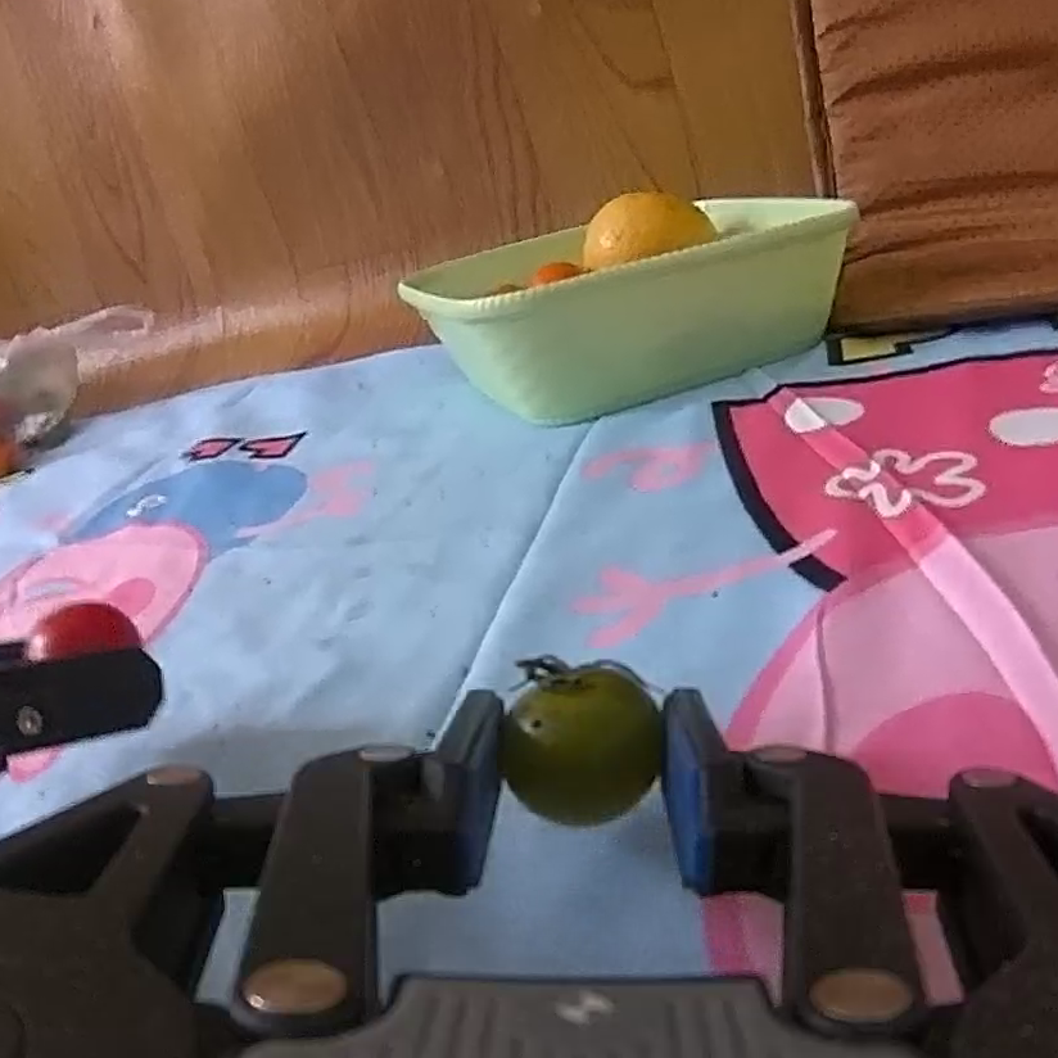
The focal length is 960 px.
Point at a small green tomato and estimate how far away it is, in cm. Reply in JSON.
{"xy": [578, 745], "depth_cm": 13.1}
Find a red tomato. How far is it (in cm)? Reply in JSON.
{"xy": [84, 629], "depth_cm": 19.2}
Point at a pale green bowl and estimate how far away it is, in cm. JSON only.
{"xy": [640, 344], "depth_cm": 34.4}
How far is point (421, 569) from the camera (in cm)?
27.8
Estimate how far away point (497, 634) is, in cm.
23.5
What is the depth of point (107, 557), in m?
0.350
